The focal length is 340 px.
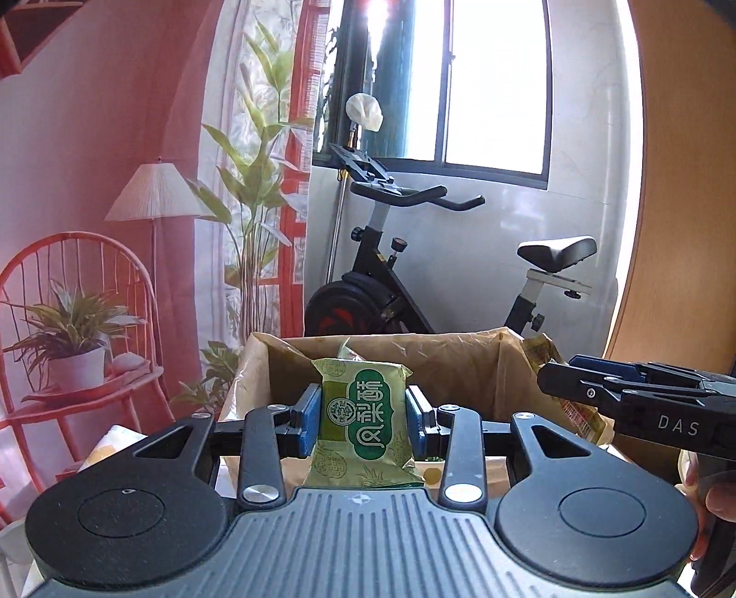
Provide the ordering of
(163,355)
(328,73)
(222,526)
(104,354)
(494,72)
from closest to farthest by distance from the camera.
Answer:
1. (222,526)
2. (104,354)
3. (163,355)
4. (494,72)
5. (328,73)

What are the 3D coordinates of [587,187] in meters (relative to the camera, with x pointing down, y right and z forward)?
(-0.421, 0.768, 0.932)

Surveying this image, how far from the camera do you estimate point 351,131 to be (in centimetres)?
151.7

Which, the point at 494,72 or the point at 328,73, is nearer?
the point at 494,72

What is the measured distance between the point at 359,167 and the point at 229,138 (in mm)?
486

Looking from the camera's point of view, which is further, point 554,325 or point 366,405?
point 554,325

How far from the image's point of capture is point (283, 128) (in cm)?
82.9

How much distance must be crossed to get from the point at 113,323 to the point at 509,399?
739 mm

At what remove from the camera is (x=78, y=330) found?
52.2cm

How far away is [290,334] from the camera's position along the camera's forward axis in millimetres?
1073

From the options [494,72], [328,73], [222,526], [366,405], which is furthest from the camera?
[328,73]

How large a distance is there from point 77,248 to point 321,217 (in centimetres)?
111.3

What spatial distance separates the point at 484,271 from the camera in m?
1.227

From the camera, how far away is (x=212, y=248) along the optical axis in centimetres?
77.0

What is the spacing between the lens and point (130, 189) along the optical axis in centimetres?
55.1

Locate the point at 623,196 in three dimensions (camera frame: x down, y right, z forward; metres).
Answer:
(-0.381, 0.872, 0.851)

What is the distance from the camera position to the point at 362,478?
0.113m

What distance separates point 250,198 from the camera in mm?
820

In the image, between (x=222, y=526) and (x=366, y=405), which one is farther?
(x=366, y=405)

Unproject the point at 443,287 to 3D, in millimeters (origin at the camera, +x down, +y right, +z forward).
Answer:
(-93, 325, 1353)

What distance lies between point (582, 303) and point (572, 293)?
253mm

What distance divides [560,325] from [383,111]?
1.272 metres

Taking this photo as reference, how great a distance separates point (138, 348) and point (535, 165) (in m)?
1.450
